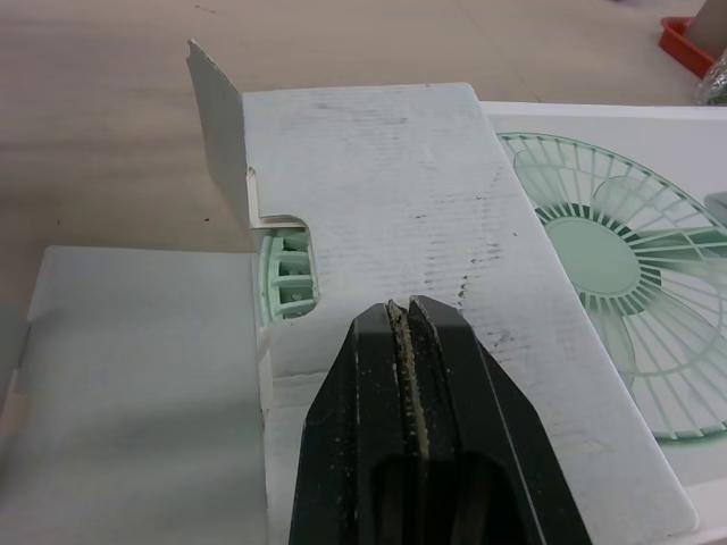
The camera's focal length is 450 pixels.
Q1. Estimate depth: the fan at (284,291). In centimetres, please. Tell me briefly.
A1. The fan at (284,291) is at a depth of 11.1 centimetres.

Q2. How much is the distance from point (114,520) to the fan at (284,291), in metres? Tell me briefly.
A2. A straight line from point (114,520) to the fan at (284,291) would be 0.099 metres long.

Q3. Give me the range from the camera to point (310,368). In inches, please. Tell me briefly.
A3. Seen from the camera, point (310,368) lies at a depth of 3.8 inches.

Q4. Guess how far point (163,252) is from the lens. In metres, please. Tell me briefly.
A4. Looking through the camera, point (163,252) is about 0.201 metres away.

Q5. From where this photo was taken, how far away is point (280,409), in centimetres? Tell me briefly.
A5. Point (280,409) appears at a camera distance of 9.3 centimetres.

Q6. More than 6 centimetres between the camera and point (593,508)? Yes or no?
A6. yes

